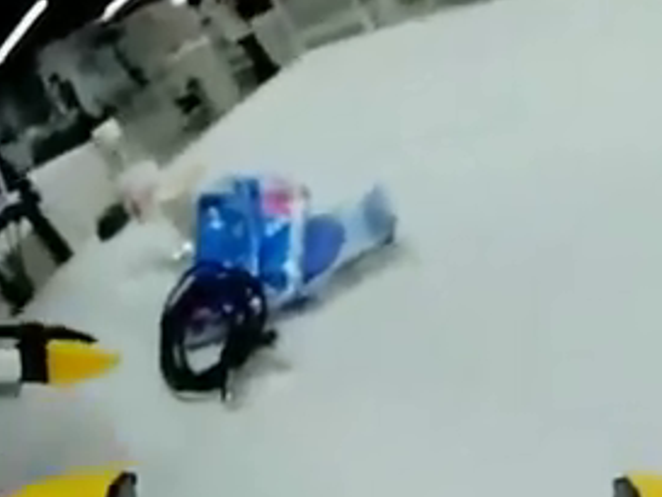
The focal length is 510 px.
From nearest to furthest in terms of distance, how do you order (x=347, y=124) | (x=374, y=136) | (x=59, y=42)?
(x=374, y=136) → (x=347, y=124) → (x=59, y=42)

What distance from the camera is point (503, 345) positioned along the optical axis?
11.04 inches

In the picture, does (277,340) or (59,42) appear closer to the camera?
(277,340)

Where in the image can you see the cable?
(202, 330)

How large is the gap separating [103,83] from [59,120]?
1.940ft

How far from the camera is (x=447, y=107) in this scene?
0.591 meters

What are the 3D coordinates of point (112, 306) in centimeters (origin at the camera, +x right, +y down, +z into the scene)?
(-26.2, 7.0, 57.4)

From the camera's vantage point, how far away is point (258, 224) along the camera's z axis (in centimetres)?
43.8

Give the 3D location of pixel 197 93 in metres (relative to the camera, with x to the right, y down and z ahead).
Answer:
(-1.218, -1.394, 4.390)

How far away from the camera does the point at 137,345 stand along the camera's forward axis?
47.1 cm

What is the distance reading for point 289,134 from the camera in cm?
76.9

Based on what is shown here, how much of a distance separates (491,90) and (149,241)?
49.5 centimetres

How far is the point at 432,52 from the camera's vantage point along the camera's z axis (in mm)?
818

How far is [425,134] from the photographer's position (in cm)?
55.3

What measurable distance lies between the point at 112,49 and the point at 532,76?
5.205m

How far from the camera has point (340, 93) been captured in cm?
83.9

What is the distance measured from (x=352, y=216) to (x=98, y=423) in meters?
0.293

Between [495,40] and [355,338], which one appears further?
[495,40]
